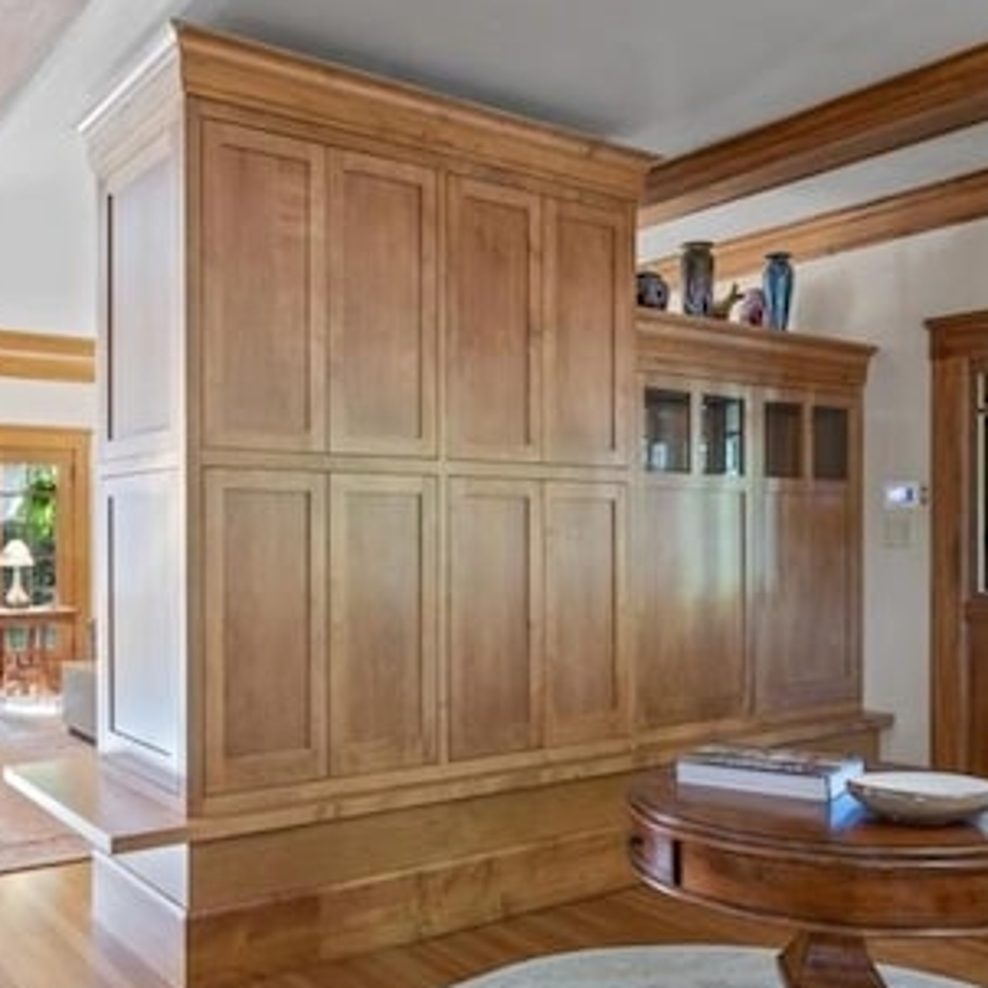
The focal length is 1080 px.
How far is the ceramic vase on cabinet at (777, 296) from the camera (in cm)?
469.5
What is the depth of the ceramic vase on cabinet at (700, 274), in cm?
447.7
